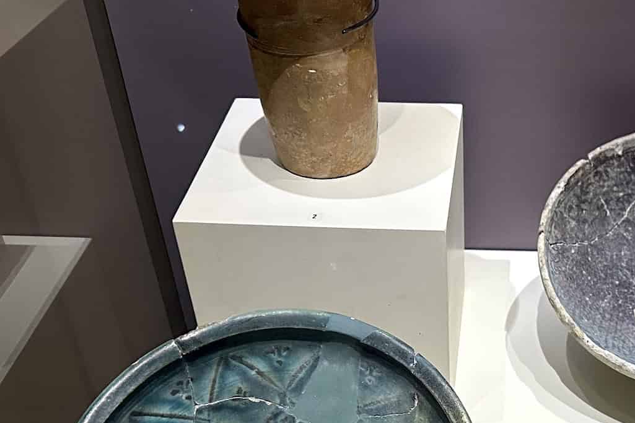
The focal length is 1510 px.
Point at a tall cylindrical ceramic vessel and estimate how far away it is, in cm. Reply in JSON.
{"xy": [305, 14], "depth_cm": 113.0}
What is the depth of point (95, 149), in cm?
132.5
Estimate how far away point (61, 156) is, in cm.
124.5
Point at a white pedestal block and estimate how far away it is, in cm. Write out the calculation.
Pixel: (335, 230)
Opposite edges: (175, 220), (464, 237)
Size in pixels = sqrt((464 - 175)^2 + (237 - 220)^2) = 289 px
Physical size ≈ 23.7 cm
Distance from the camera = focal length * physical size / size in pixels = 1510 * 23.7 / 289 = 123.8 cm
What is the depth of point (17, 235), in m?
1.15
